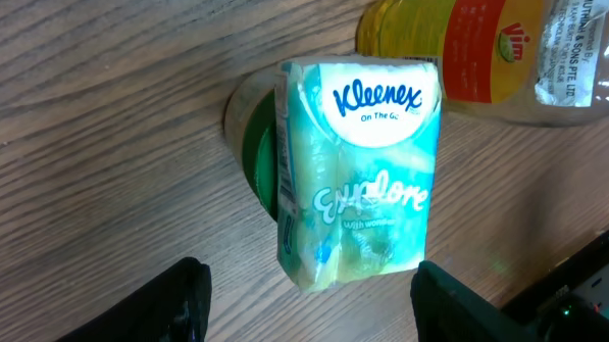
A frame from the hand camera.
Q1. Could you check whether the teal package located at (359, 107) is right or left of the gripper in this image?
A1. right

Q2. To reach the teal package located at (359, 107), which way would the yellowish bottle located at (522, 35) need to slide across the image, right or left?
A2. left

Q3. Suppose the gripper extends 3 cm forward. Do the fingertips end up short of the point level with the yellowish bottle located at (522, 35)? Reply YES or NO.
A3. YES

